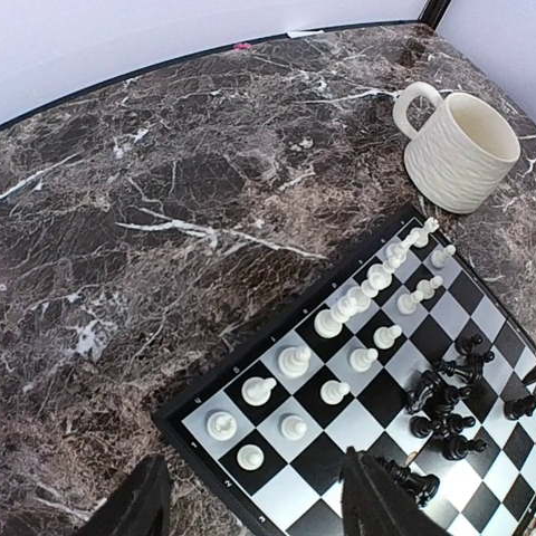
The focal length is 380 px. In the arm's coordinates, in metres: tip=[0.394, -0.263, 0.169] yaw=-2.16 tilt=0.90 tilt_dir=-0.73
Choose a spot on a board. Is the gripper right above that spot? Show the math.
Board: at (491, 491)
Where the gripper would land: (216, 460)
Error right in the picture ≈ 0.211 m
Error up in the picture ≈ -0.048 m
Picture right, in the arm's axes = (cos(yaw), sin(yaw)) = (cos(-2.16), sin(-2.16)) = (-0.556, -0.831)
Picture up, in the arm's axes = (-sin(yaw), cos(yaw)) = (0.831, -0.556)
Move = error right × picture right + error up × picture up = 0.211 × (-0.556, -0.831) + (-0.048) × (0.831, -0.556) = (-0.157, -0.149) m
Goal = tip + move = (0.394, -0.263) + (-0.157, -0.149) = (0.237, -0.412) m
Length of the move = √((-0.157)² + (-0.149)²) = 0.216 m
Lined up (within 0.02 m)? 0.216 ≥ 0.02, so no
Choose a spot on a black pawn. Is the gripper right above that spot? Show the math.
Black pawn: at (459, 447)
Where the gripper would land: (216, 460)
Error right in the picture ≈ 0.171 m
Error up in the picture ≈ -0.005 m (measured parallel to the ground, though from here the point appears above the landing spot)
Picture right, in the arm's axes = (cos(yaw), sin(yaw)) = (cos(-2.16), sin(-2.16)) = (-0.556, -0.831)
Picture up, in the arm's axes = (-sin(yaw), cos(yaw)) = (0.831, -0.556)
Move = error right × picture right + error up × picture up = 0.171 × (-0.556, -0.831) + (-0.005) × (0.831, -0.556) = (-0.099, -0.139) m
Goal = tip + move = (0.394, -0.263) + (-0.099, -0.139) = (0.295, -0.402) m
Length of the move = √((-0.099)² + (-0.139)²) = 0.171 m
Lined up (within 0.02 m)? 0.171 ≥ 0.02, so no
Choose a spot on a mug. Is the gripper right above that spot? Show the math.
Mug: at (463, 151)
Where the gripper would land: (216, 460)
Error right in the picture ≈ 0.204 m
Error up in the picture ≈ 0.230 m
Picture right, in the arm's axes = (cos(yaw), sin(yaw)) = (cos(-2.16), sin(-2.16)) = (-0.556, -0.831)
Picture up, in the arm's axes = (-sin(yaw), cos(yaw)) = (0.831, -0.556)
Move = error right × picture right + error up × picture up = 0.204 × (-0.556, -0.831) + 0.230 × (0.831, -0.556) = (0.078, -0.297) m
Goal = tip + move = (0.394, -0.263) + (0.078, -0.297) = (0.472, -0.560) m
Length of the move = √(0.078² + (-0.297)²) = 0.307 m
Lined up (within 0.02 m)? 0.307 ≥ 0.02, so no
